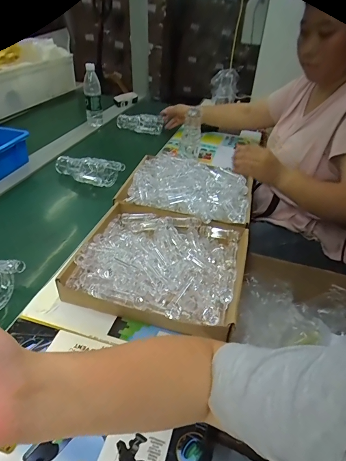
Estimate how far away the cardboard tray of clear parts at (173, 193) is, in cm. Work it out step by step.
Opposite edges: (127, 180), (248, 210)
Real size ≈ 32.7 cm
Size in the image = √((248 − 127)² + (210 − 180)²) = 125 px
Focal length ≈ 310 px
Depth = focal length × real size ÷ size in the image = 310 × 32.7 ÷ 125 = 81.1 cm
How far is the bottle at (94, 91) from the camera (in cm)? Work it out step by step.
Opposite edges: (90, 63), (94, 127)
Real size ≈ 26.7 cm
Size in the image = √((94 − 90)² + (127 − 63)²) = 64 px
Depth = focal length × real size ÷ size in the image = 310 × 26.7 ÷ 64 = 129.3 cm
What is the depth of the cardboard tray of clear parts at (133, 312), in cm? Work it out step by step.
Opposite edges: (56, 277), (237, 315)
Real size ≈ 36.3 cm
Size in the image = √((237 − 56)² + (315 − 277)²) = 185 px
Depth = focal length × real size ÷ size in the image = 310 × 36.3 ÷ 185 = 60.8 cm
